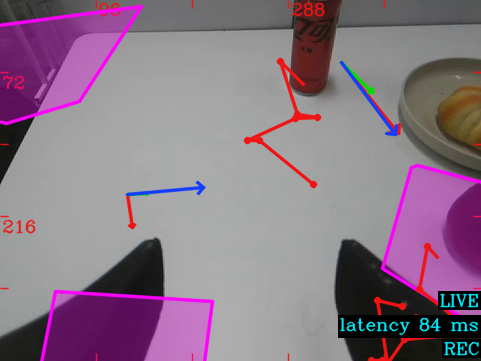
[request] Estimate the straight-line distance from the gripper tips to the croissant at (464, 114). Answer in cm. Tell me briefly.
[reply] The straight-line distance between the gripper tips and the croissant at (464, 114) is 43.0 centimetres.
